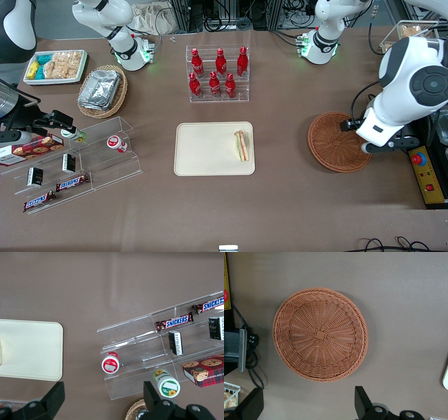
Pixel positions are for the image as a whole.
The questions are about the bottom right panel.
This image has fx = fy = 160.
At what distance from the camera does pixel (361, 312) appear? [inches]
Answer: About 18.8 inches
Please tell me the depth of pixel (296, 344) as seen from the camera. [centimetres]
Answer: About 52.6 centimetres
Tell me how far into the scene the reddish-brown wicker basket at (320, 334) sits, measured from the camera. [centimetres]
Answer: About 49.9 centimetres
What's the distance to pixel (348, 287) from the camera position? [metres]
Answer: About 0.462 metres
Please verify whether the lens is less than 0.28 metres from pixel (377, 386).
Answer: No
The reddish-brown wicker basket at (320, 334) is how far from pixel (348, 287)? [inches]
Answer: About 6.6 inches
